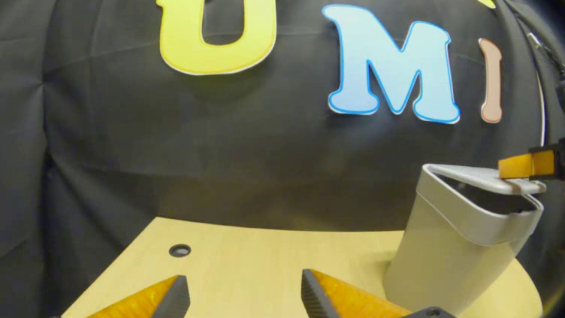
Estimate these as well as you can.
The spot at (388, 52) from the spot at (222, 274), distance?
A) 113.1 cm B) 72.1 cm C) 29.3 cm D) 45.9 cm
B
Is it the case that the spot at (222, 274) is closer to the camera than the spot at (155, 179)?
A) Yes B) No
A
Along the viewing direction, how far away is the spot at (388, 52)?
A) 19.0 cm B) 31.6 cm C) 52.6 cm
C
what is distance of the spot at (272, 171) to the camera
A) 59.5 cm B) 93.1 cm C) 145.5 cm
A
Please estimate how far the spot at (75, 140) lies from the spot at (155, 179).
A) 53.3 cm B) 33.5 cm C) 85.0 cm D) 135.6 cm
B
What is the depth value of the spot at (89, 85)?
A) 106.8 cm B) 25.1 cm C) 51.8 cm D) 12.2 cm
C
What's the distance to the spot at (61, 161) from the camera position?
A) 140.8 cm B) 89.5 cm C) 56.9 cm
C
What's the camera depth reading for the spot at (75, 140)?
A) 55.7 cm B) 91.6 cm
A
